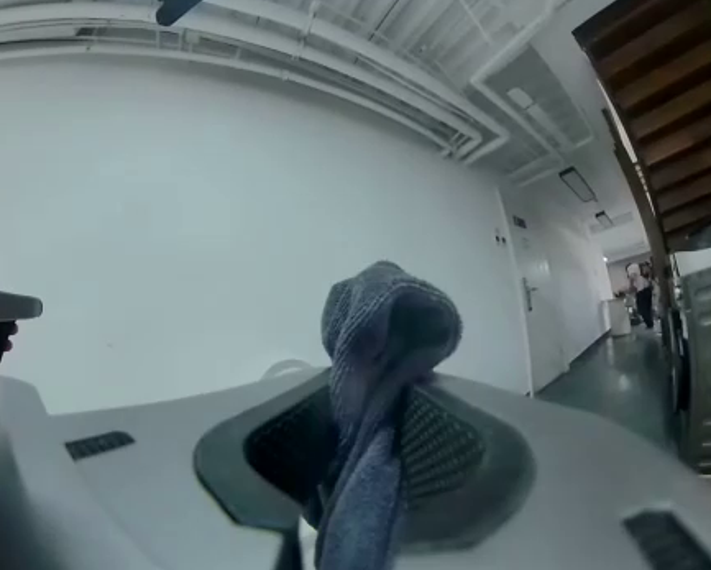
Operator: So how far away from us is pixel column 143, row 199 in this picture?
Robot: Pixel column 143, row 199 sits about 846 millimetres away.
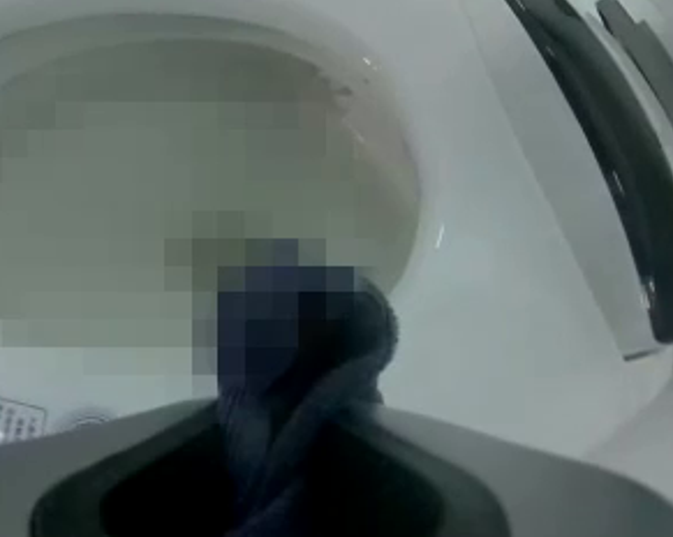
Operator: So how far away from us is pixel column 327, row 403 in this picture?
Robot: Pixel column 327, row 403 sits about 96 millimetres away.
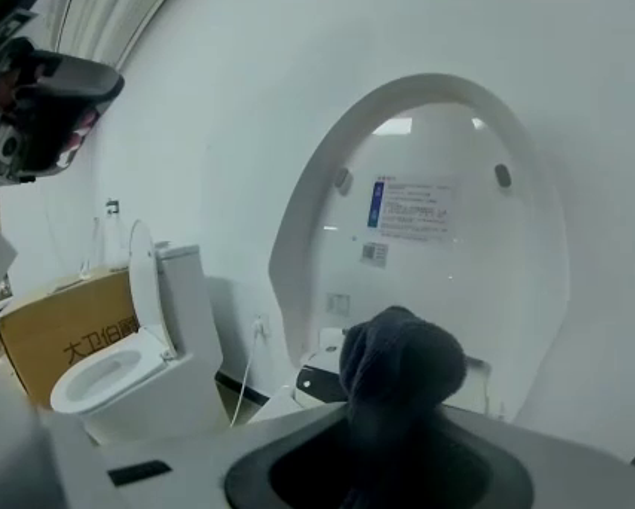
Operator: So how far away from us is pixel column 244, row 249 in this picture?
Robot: Pixel column 244, row 249 sits about 709 millimetres away.
